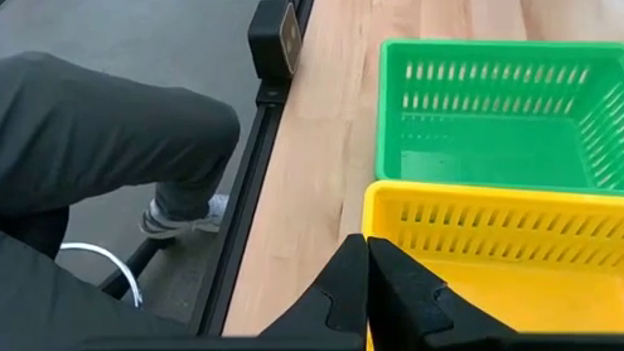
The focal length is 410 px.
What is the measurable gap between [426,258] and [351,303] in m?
0.181

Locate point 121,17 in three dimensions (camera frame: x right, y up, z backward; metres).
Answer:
(-0.801, 0.668, -1.757)

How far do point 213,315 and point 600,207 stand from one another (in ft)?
0.674

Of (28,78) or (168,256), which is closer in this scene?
(28,78)

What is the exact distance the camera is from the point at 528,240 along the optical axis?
0.682ft

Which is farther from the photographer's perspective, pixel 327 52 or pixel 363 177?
pixel 327 52

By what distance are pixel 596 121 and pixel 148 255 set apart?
97.4 cm

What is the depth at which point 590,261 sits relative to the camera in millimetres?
214

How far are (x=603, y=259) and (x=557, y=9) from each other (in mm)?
259

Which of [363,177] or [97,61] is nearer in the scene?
[363,177]

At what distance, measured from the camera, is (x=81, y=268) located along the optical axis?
3.386 ft

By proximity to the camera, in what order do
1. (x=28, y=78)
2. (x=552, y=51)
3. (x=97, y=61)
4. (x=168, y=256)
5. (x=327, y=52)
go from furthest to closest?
(x=97, y=61) > (x=168, y=256) > (x=28, y=78) > (x=327, y=52) > (x=552, y=51)

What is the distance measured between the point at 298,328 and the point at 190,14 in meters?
1.868

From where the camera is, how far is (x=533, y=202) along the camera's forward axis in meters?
0.184

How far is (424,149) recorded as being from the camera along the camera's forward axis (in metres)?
0.285

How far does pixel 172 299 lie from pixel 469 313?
3.331 ft

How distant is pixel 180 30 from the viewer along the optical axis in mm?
1660

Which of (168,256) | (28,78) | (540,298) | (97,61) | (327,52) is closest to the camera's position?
(540,298)

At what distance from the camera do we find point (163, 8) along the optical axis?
5.794ft

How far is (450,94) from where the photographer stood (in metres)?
0.292

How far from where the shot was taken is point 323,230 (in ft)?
0.842

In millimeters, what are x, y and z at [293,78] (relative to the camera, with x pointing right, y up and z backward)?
(-15, 80, -340)

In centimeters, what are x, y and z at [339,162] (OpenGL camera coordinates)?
(2.0, 0.9, -28.6)
